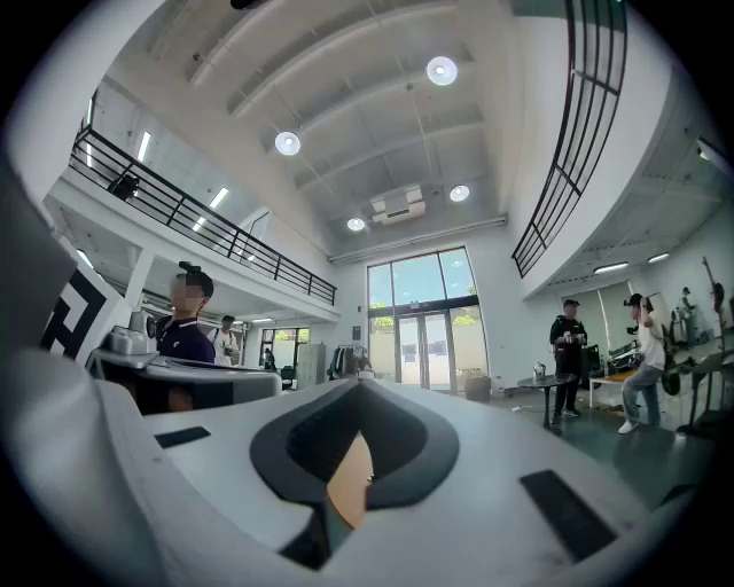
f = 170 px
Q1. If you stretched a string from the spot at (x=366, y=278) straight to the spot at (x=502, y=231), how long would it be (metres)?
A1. 4.54 m

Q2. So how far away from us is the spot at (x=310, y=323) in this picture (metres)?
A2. 6.17 m

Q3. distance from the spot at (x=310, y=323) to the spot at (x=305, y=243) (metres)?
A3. 2.89 m

